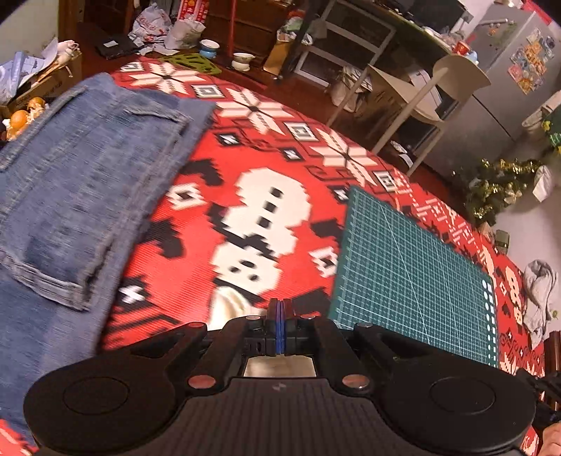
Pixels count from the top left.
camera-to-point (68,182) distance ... 132 millimetres
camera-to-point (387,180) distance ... 323 millimetres
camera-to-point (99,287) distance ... 121 millimetres
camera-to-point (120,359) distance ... 61 millimetres
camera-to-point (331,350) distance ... 77 millimetres
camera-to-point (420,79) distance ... 1113 millimetres
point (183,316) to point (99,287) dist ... 58 millimetres
